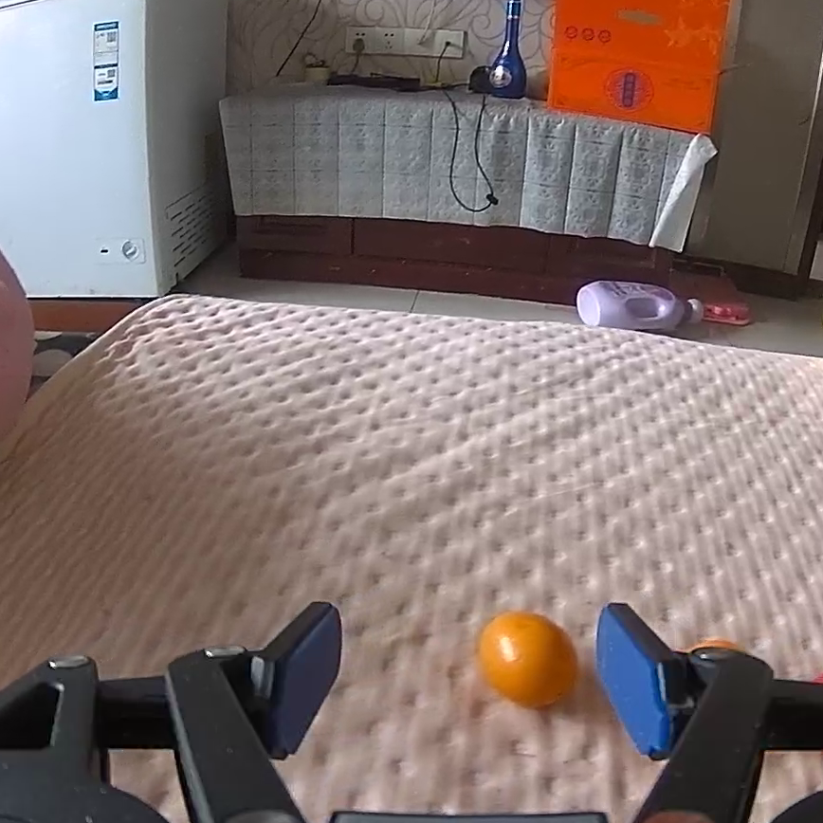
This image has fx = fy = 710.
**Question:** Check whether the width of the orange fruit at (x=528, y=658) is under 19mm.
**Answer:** No.

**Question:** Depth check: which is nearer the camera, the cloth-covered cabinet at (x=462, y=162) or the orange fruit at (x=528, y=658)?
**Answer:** The orange fruit.

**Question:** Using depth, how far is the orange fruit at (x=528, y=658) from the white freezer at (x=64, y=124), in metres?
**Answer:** 1.752m.

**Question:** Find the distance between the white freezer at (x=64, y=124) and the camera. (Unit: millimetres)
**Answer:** 1381mm.

